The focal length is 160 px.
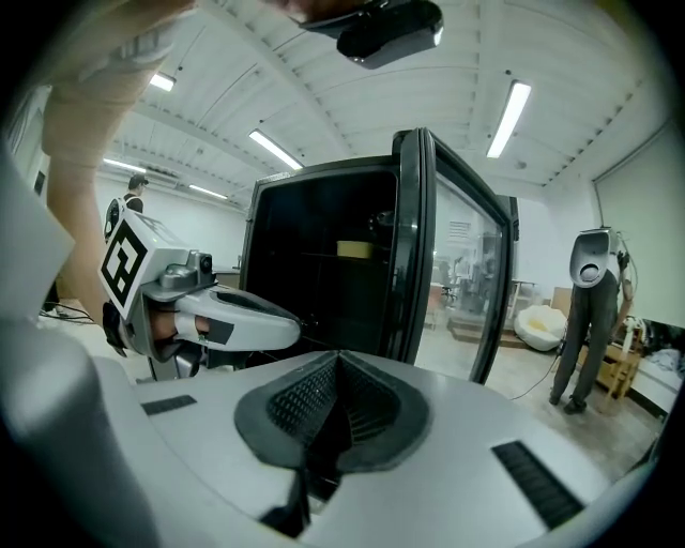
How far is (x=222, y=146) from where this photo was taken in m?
2.151

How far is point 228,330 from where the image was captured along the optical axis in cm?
10.2

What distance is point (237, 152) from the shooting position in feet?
8.028

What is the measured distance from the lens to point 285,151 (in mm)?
2236

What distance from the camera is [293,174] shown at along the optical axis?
0.319m

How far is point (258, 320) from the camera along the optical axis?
108 millimetres

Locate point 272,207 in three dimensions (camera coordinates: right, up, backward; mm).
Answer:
(-193, 178, -404)

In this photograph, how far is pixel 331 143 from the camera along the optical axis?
7.802 ft

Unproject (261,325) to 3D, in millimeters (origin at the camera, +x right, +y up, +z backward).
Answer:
(-59, -39, -108)

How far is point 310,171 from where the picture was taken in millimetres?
304

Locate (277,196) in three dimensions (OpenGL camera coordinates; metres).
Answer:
(-0.166, 0.194, -0.374)

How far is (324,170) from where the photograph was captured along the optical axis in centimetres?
29.2
